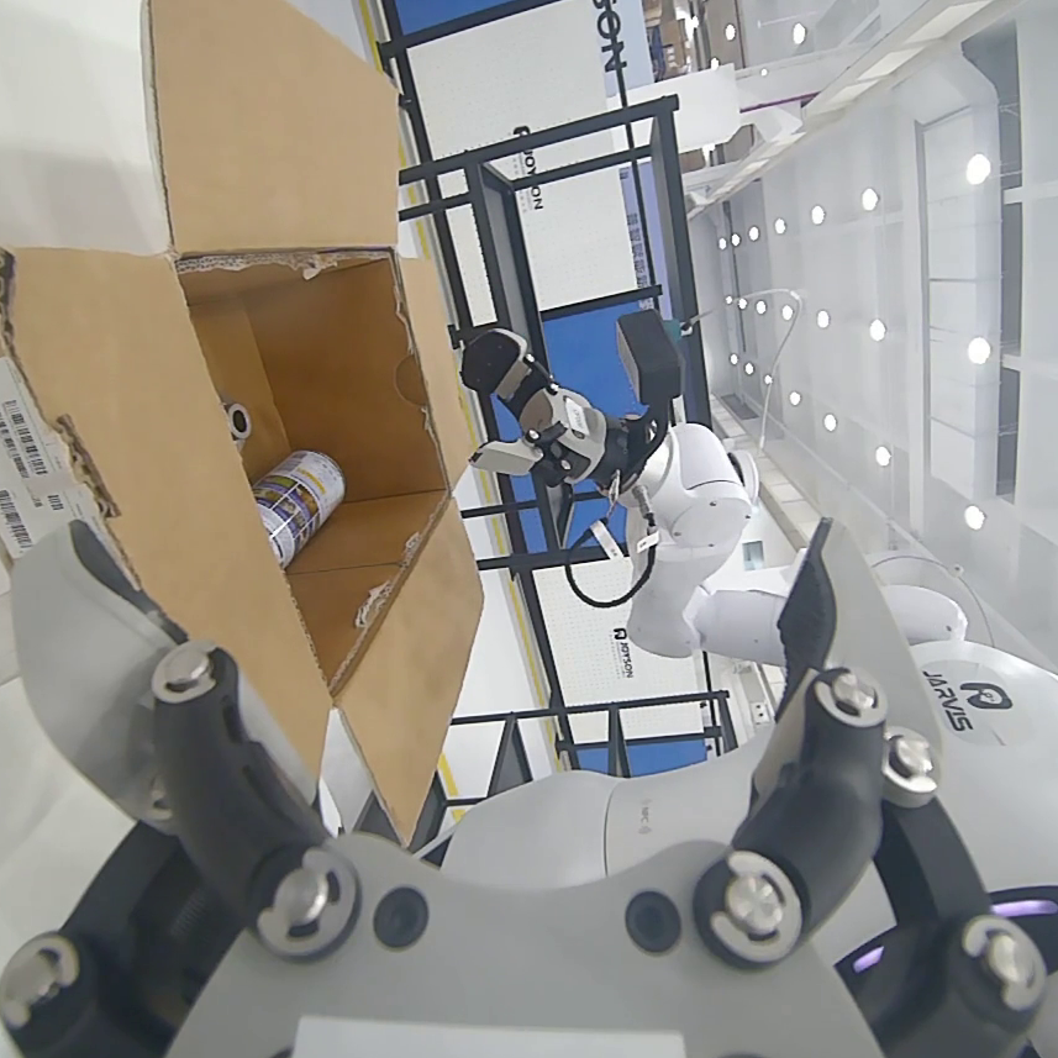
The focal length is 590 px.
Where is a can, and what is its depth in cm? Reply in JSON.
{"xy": [298, 498], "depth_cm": 47.3}
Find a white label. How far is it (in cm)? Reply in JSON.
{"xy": [17, 466], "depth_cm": 28.1}
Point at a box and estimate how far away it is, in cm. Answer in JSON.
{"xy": [282, 303], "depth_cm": 52.6}
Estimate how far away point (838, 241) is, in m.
5.47
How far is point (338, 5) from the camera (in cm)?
248.7
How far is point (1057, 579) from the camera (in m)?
4.18
